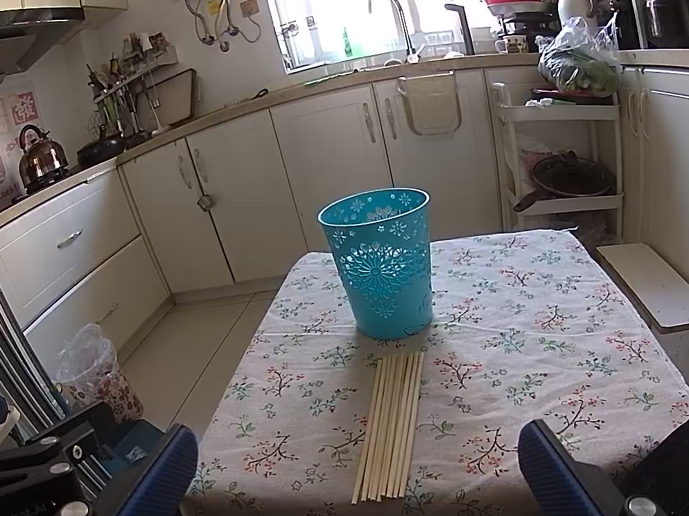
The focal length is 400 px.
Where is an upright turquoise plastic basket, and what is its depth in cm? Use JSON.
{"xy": [381, 264], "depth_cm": 42.5}
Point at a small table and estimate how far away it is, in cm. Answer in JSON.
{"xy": [551, 350], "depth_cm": 39.9}
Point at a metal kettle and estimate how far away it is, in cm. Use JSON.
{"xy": [41, 151], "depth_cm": 116.3}
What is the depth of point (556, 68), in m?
0.826
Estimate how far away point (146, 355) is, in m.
1.449
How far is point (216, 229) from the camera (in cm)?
152.1
